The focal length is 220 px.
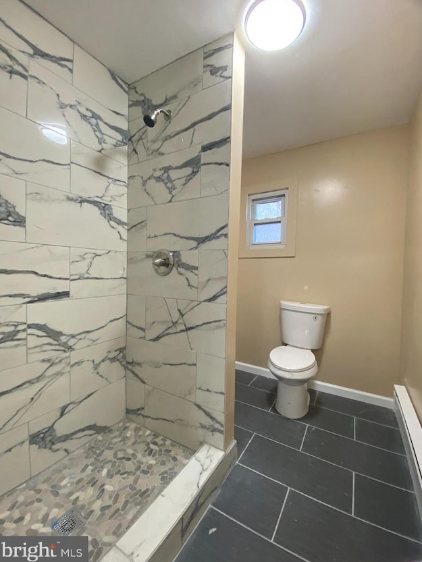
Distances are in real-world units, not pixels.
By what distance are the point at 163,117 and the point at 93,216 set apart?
741 millimetres

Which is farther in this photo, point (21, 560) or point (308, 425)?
point (308, 425)

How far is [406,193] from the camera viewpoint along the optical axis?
5.64 ft

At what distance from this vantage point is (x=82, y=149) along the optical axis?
126 cm

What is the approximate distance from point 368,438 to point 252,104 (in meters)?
2.44

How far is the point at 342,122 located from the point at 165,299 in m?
1.90

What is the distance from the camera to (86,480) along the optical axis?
1.14 meters

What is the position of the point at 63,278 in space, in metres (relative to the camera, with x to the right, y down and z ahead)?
(-0.81, -0.02, 1.22)

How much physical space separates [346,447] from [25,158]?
2.42 meters

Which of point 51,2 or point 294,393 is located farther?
point 294,393

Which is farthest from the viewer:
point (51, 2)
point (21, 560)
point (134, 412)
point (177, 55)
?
point (134, 412)

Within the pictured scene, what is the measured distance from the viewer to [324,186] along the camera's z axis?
6.51 feet

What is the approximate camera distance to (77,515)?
981mm

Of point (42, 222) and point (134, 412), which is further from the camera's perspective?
point (134, 412)

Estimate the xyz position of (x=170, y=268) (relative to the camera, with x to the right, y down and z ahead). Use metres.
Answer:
(-0.25, -0.08, 1.35)

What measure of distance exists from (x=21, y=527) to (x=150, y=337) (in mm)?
920

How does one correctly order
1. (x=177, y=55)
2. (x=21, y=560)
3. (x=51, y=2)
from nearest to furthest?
1. (x=21, y=560)
2. (x=51, y=2)
3. (x=177, y=55)

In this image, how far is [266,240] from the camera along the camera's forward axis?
2.33 metres

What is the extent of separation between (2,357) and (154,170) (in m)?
1.26

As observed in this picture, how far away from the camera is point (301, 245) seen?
2.11m

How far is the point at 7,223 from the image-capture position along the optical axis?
3.31 ft

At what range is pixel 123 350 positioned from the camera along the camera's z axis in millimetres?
1566

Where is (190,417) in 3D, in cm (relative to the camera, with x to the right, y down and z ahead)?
(-12, 80, 133)
